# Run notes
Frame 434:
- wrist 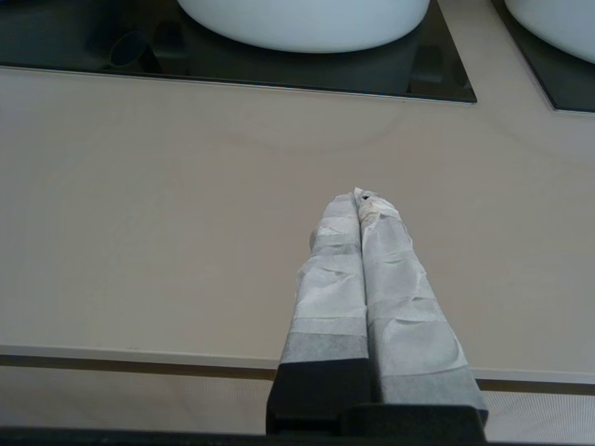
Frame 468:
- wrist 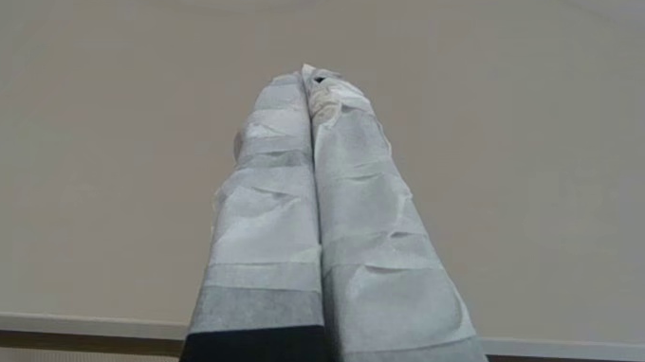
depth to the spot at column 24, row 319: 22 cm
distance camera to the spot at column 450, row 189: 29 cm
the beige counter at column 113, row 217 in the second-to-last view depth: 29 cm
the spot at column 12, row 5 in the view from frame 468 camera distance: 31 cm
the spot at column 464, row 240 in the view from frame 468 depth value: 27 cm
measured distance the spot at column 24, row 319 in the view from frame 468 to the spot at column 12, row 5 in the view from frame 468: 18 cm
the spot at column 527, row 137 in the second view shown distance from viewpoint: 31 cm
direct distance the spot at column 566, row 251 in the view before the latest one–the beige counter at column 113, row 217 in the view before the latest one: 33 cm
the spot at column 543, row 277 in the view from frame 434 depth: 26 cm
